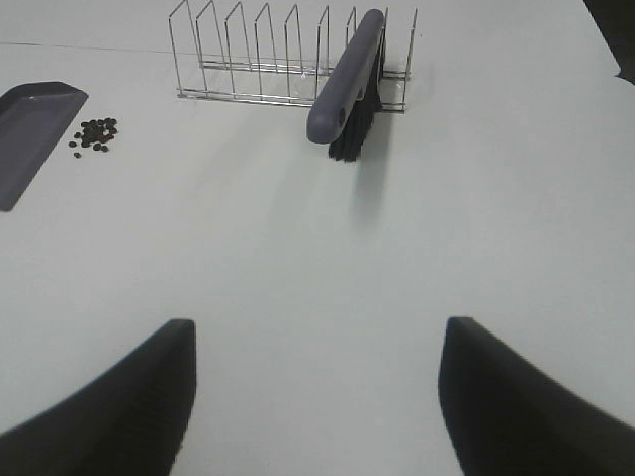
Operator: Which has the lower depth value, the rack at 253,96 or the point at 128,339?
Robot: The point at 128,339.
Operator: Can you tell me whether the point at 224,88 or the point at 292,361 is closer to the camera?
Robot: The point at 292,361.
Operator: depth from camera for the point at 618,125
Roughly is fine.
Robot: 594 mm.
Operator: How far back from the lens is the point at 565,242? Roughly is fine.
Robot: 474 mm.
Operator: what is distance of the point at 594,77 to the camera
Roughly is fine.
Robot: 666 mm.
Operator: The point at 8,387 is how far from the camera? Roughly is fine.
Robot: 382 mm.
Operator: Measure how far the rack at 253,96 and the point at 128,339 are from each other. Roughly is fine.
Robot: 366 mm.
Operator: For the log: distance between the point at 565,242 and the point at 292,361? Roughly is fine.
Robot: 277 mm.
